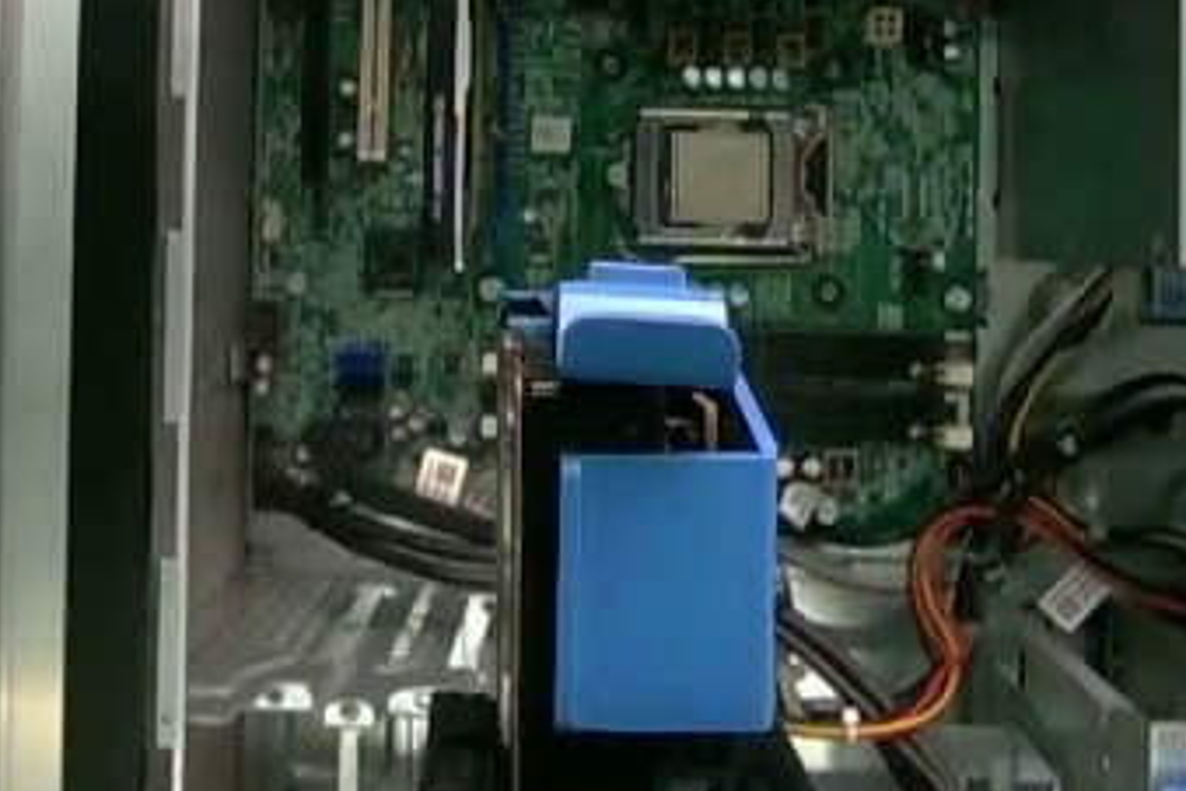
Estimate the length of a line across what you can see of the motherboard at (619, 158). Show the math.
Actual size ≈ 24.2 cm
Edges: (259, 146), (976, 171)
Apparent size = √((976 - 259)² + (171 - 146)²) = 717 px
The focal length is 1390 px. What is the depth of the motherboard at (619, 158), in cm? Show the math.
Distance = focal length · actual size / apparent size = 1390 · 24.2 / 717 = 46.9 cm
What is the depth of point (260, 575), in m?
0.464
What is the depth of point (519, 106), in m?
0.471
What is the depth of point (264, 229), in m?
0.470
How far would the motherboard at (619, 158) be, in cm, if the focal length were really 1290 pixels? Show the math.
Distance = focal length · actual size / apparent size = 1290 · 24.2 / 717 = 43.5 cm
